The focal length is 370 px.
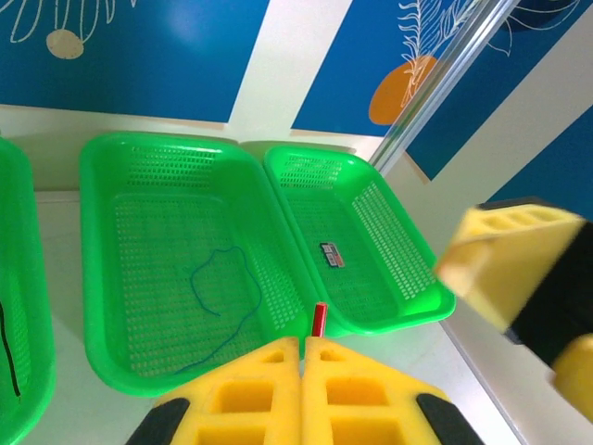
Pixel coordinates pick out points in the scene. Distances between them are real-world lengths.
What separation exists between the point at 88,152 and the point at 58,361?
0.848 feet

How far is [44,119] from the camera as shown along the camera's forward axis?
1.530 ft

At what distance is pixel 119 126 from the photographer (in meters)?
0.52

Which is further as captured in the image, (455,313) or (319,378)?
(455,313)

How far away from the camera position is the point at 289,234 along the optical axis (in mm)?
529

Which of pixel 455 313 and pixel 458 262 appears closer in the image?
pixel 458 262

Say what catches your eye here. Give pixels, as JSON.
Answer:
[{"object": "red cable", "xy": [320, 320]}, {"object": "black cable", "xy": [6, 348]}, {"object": "blue cable", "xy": [260, 292]}]

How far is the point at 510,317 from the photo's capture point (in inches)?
6.06

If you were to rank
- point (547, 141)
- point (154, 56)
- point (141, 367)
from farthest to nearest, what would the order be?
point (547, 141), point (154, 56), point (141, 367)

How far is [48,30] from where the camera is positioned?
394 mm

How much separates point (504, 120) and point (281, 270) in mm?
476

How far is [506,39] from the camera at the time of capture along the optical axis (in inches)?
24.64

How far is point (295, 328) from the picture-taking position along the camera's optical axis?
474 mm

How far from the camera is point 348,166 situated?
756 mm

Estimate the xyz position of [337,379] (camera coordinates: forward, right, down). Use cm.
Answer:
(7.2, 0.8, 3.1)

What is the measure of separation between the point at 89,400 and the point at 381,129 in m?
0.69

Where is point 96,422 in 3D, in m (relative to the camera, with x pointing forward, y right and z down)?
(0.373, -0.207, 0.207)

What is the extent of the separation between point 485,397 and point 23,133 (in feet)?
2.63
